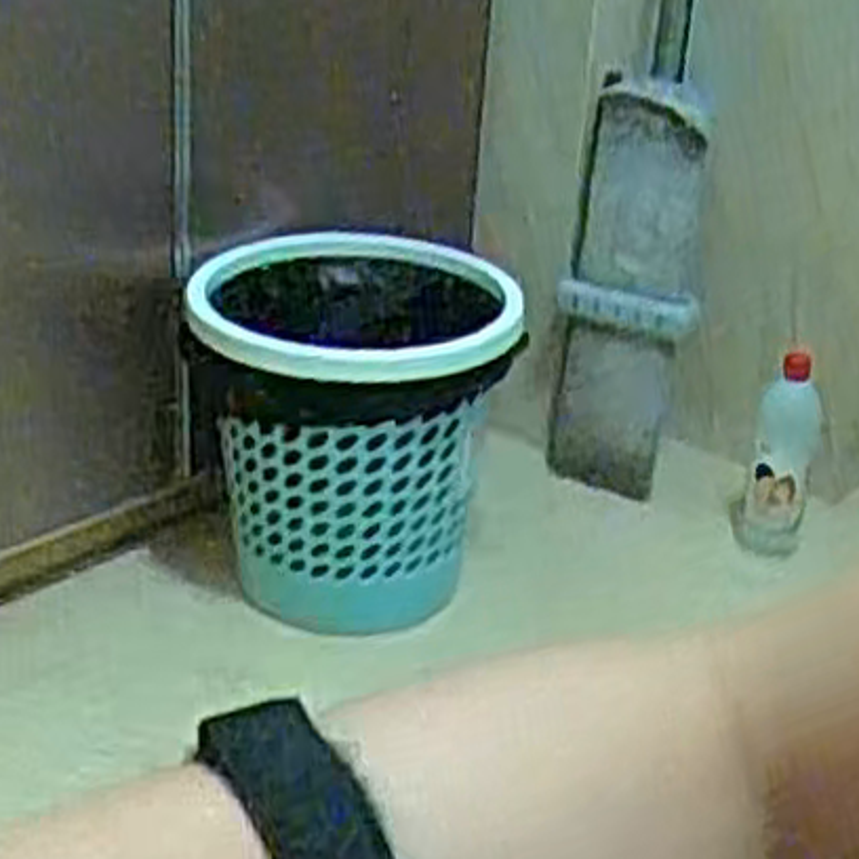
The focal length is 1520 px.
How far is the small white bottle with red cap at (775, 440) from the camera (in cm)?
145.1
